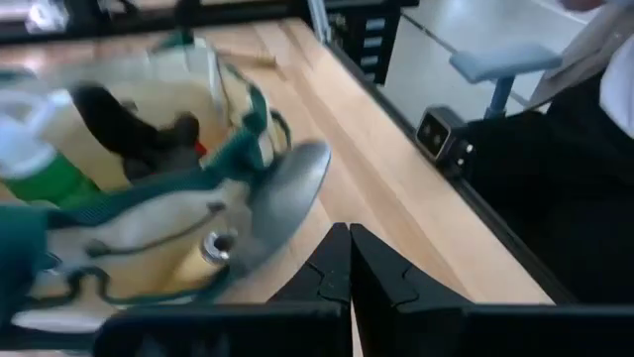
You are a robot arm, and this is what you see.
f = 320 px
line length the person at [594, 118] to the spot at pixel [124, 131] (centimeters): 79.5
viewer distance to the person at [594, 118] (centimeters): 62.6
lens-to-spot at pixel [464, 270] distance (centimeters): 28.1
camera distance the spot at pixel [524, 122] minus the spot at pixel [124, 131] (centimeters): 54.7
